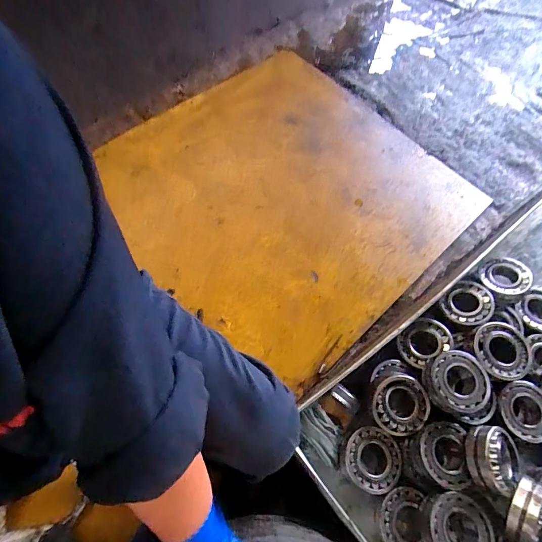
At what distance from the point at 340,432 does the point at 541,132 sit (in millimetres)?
1346

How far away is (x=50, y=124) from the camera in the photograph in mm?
156

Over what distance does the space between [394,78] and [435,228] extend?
73.6 centimetres

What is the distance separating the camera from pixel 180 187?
41.99 inches

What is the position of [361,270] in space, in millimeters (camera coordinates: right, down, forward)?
(266, -1, 984)

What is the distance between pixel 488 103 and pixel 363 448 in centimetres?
134.6

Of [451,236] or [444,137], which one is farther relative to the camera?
[444,137]

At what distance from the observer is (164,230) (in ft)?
3.39

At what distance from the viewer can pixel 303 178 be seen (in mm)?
1127

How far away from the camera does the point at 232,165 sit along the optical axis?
1.10m

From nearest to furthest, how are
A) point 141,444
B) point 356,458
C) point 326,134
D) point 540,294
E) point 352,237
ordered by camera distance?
point 141,444 → point 356,458 → point 540,294 → point 352,237 → point 326,134

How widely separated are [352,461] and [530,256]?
2.381 ft

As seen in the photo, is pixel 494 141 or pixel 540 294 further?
pixel 494 141

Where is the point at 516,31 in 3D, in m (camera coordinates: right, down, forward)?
(1.108, -1.083, 1.508)

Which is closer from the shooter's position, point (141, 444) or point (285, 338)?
point (141, 444)

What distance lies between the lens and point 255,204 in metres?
1.08

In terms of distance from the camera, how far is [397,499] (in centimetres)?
63.1

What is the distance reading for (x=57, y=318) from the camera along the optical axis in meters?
0.17

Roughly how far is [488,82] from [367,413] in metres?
1.38

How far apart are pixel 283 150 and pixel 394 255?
1.728 ft

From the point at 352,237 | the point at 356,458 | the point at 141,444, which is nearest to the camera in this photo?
the point at 141,444

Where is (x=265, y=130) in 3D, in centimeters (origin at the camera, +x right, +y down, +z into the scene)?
(-2.0, -52.1, 123.5)

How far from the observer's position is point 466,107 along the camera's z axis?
4.187 feet
